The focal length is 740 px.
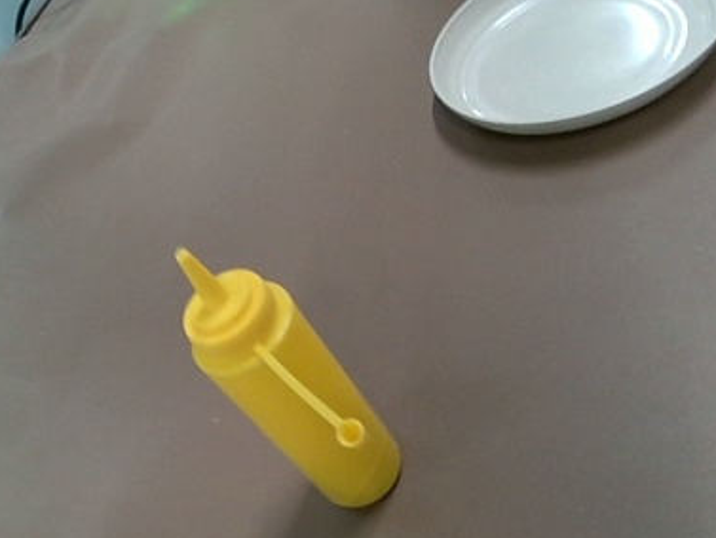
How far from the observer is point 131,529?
0.428 meters

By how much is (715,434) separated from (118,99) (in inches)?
26.94

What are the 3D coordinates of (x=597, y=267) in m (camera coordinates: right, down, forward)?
(0.131, 0.000, 0.419)

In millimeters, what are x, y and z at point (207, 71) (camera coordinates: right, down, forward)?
(-156, -204, 759)

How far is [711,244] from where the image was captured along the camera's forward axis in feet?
1.314

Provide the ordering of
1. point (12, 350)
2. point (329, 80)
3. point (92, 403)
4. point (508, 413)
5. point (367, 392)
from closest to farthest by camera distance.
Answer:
point (508, 413) → point (367, 392) → point (92, 403) → point (12, 350) → point (329, 80)

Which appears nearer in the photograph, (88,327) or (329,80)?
(88,327)

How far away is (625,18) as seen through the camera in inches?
20.99

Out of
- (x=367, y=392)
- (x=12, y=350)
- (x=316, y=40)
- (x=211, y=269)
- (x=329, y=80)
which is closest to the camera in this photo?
(x=367, y=392)

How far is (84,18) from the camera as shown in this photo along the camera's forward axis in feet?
3.318

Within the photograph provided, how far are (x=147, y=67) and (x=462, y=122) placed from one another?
1.449ft

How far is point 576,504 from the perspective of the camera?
13.41 inches

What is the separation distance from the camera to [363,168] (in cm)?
55.7

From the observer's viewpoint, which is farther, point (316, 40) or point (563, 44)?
point (316, 40)

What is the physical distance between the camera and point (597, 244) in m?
0.429

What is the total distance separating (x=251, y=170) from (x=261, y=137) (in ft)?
0.129

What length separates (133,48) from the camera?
875mm

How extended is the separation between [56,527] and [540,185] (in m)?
0.379

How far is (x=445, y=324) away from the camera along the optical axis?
1.426 ft

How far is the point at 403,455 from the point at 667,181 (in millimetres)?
217

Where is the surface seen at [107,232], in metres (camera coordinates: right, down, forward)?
(-0.225, -0.032, 0.644)

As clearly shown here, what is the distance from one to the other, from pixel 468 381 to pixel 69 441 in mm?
285

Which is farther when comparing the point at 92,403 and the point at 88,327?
the point at 88,327
